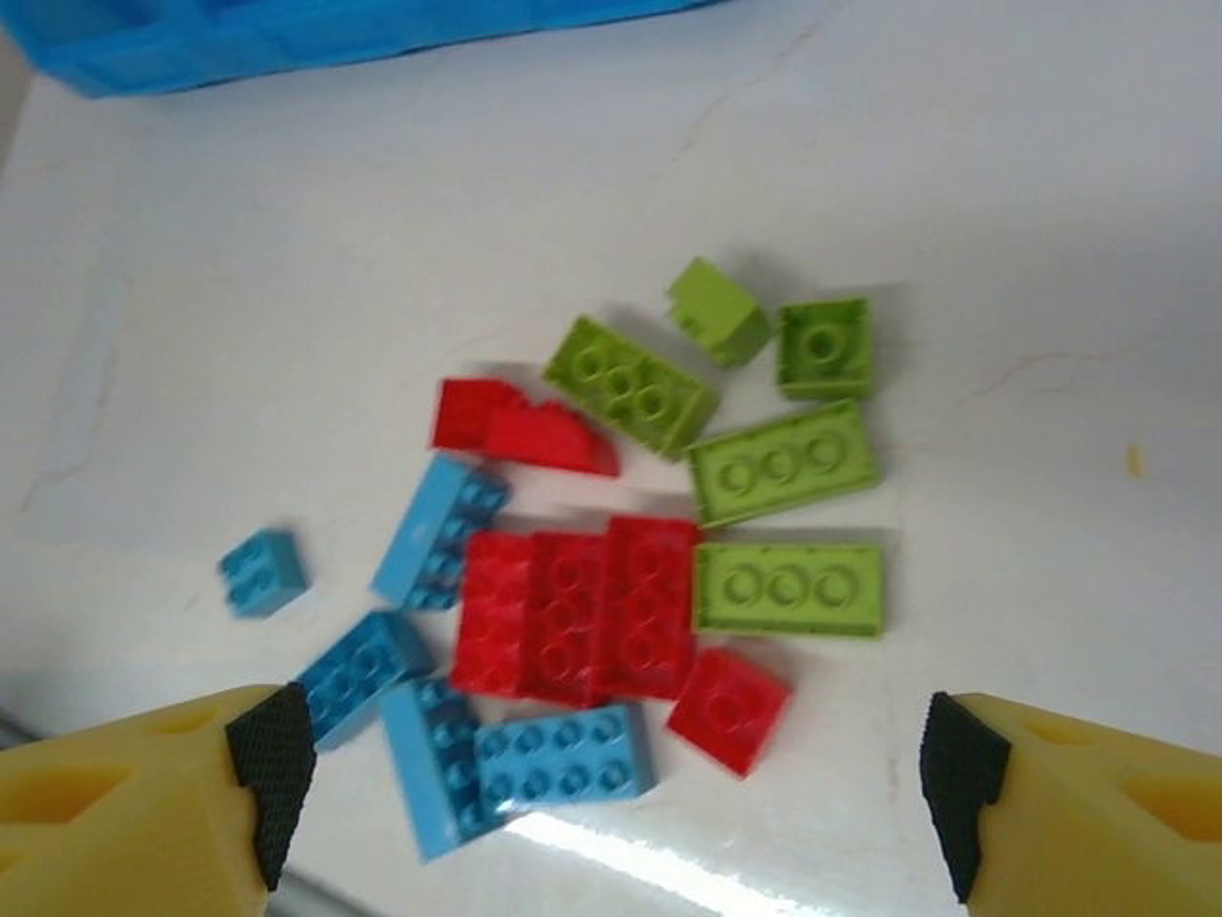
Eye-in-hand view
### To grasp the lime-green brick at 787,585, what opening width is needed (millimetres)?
approx. 31 mm

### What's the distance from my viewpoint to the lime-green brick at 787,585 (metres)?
approx. 0.262 m

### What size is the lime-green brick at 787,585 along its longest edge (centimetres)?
approx. 6.5 cm

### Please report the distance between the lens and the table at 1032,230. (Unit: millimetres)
approx. 260 mm

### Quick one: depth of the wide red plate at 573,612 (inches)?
approx. 11.1 in

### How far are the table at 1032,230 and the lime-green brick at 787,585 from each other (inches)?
approx. 5.9 in

